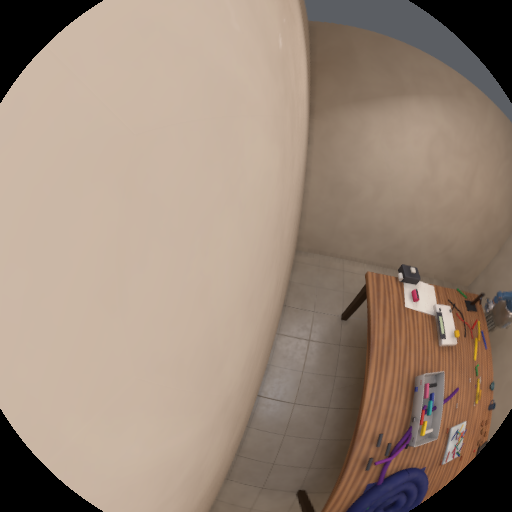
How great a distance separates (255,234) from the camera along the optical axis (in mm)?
195

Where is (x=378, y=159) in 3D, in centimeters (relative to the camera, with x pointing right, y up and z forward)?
(110.6, 87.1, 119.1)

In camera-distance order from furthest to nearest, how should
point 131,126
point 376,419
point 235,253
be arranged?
point 376,419 → point 235,253 → point 131,126

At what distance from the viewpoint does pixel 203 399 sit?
122 millimetres

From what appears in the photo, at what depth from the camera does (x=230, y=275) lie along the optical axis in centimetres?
14.3

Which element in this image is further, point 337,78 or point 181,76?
point 337,78

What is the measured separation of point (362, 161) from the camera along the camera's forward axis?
127.2cm

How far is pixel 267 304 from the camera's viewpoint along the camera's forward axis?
16.87 inches

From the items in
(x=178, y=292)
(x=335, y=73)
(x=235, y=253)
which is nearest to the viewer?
(x=178, y=292)

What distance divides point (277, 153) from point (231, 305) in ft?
0.69

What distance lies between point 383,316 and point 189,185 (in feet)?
4.19

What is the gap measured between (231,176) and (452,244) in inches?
113.59

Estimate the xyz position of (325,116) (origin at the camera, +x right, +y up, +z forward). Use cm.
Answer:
(57.9, 116.2, 109.9)

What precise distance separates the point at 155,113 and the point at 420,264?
292.7cm

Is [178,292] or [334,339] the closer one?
[178,292]

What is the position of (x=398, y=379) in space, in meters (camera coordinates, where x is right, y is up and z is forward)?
(0.828, -0.717, 0.628)

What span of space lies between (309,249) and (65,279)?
2.38 meters

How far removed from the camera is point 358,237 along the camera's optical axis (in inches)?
74.43

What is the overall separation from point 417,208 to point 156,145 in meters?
2.23

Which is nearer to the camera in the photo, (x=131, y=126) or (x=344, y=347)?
(x=131, y=126)

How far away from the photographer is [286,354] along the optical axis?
1.49m

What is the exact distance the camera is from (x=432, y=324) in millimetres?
788

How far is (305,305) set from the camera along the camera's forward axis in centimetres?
182.3
